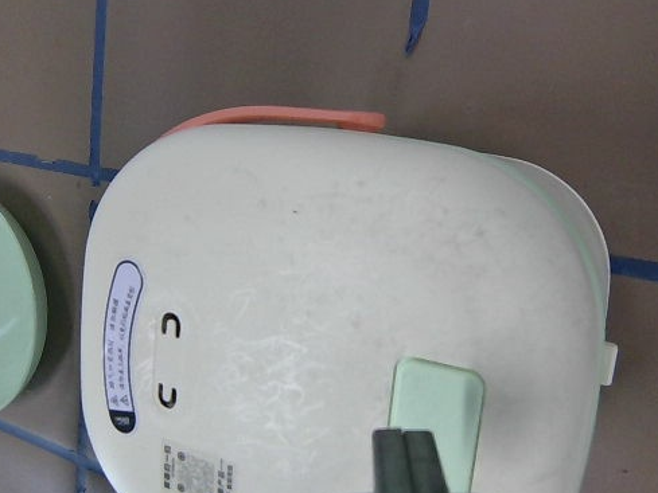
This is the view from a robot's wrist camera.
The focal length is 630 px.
> At which pixel can you see the cooker, and how far away, in centimeters?
(327, 324), 19 centimeters
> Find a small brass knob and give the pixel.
This image doesn't seem to have a small brass knob in it.
> Work out how far the button is from the camera's viewpoint. No need to be exact.
The button sits 18 centimeters from the camera.
